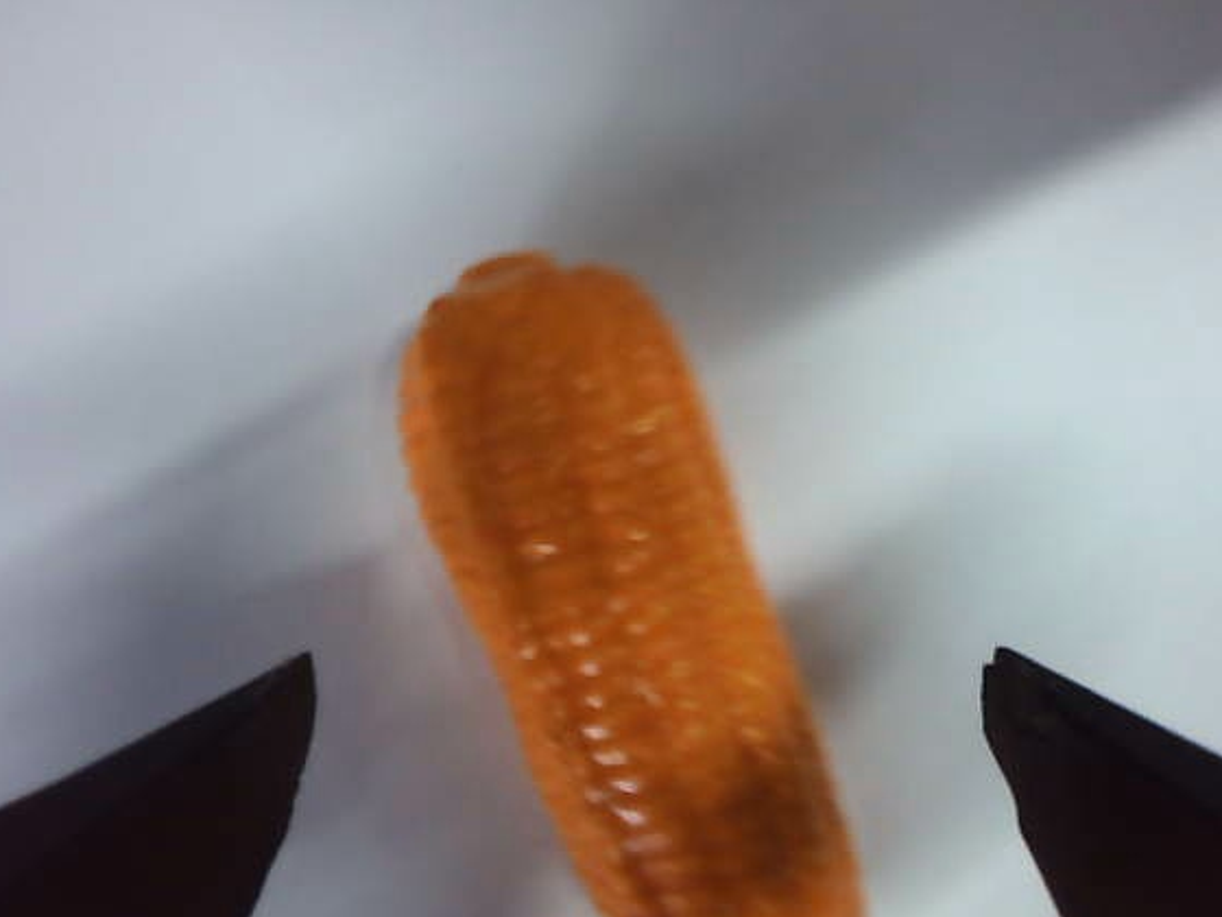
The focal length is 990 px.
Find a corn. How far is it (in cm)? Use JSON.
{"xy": [572, 490], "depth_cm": 13.5}
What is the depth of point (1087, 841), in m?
0.112
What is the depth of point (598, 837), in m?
0.128
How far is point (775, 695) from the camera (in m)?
0.137
